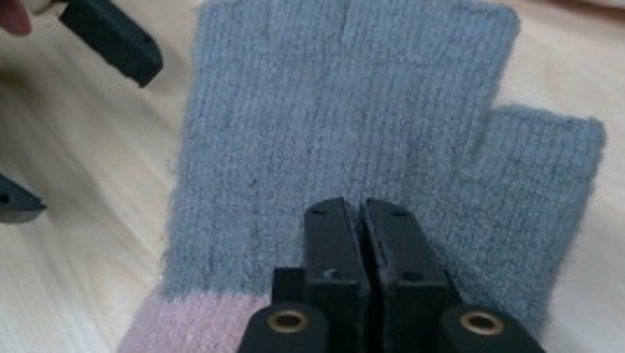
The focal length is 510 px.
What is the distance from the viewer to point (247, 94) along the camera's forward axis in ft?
0.44

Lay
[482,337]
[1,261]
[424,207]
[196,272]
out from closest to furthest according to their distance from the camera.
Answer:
[482,337] < [424,207] < [196,272] < [1,261]

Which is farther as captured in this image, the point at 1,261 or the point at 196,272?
the point at 1,261

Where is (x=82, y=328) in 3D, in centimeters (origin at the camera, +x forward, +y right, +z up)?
(17.3, -8.1, -5.4)

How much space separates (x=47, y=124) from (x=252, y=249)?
0.15 metres

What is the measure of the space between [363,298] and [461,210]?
0.147ft

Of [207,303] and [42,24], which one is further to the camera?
[42,24]

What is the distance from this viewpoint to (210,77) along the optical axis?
142 millimetres

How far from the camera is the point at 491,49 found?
0.13 metres

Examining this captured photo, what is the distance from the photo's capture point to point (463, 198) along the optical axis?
0.11m

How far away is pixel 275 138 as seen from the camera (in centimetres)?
12.7

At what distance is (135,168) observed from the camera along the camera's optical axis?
0.683ft

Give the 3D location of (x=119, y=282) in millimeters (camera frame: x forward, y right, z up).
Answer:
(181, -70, -39)

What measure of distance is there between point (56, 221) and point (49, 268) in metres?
0.02

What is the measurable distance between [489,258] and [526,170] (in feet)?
0.07

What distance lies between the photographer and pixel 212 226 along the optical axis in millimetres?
132

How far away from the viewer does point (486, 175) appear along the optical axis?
0.361 ft

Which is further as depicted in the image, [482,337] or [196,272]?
[196,272]

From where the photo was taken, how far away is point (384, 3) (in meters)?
0.14

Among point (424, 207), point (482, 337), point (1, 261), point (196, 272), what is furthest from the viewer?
point (1, 261)

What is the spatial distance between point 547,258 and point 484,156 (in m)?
0.03

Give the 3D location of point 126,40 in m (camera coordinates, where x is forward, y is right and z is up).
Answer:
(0.198, -0.072, 0.053)

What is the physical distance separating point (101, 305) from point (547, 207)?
149 mm
